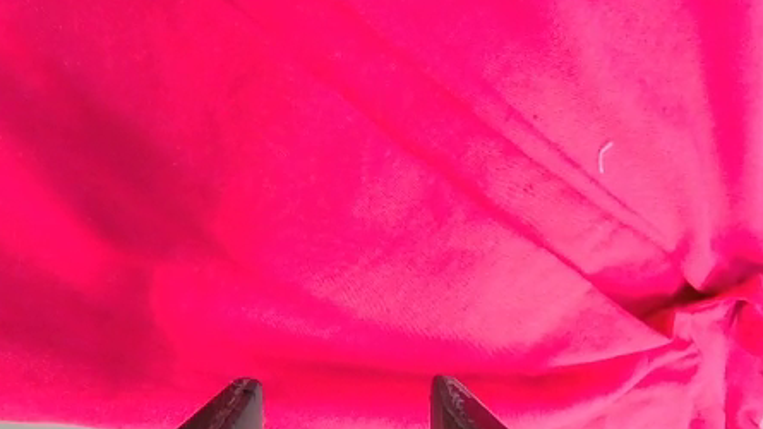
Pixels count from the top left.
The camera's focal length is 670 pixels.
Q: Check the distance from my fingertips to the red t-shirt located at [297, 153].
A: 0.058m.
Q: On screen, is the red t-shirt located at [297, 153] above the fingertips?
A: Yes.
